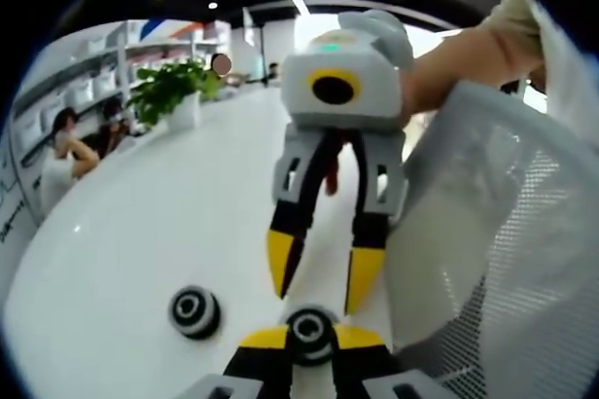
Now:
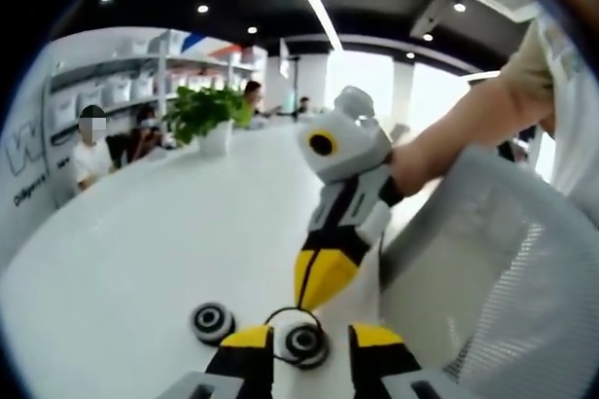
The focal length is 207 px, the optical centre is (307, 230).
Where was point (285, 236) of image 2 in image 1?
[264, 199]
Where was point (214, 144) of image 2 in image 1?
[182, 120]
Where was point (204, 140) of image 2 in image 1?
[172, 117]
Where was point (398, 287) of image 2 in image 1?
[394, 243]
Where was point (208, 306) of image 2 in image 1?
[186, 291]
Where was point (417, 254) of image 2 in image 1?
[414, 203]
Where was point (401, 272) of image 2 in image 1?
[397, 224]
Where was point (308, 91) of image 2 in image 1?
[277, 57]
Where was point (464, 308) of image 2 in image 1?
[476, 261]
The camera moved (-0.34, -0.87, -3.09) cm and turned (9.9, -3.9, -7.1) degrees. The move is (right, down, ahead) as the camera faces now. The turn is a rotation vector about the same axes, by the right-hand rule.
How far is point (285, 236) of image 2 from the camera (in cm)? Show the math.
In image 1: (264, 199)
Lens distortion: small
Without the rotation = (264, 199) rotated by (-9.9, 3.9, 7.1) degrees = (281, 231)
Shift in y = 231 - 236 = -5 px, too small to triangulate
Estimated depth ≈ 29.9 cm
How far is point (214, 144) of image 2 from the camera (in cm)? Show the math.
In image 1: (182, 120)
Lens distortion: too large to triangulate
Estimated depth ≈ 69.3 cm
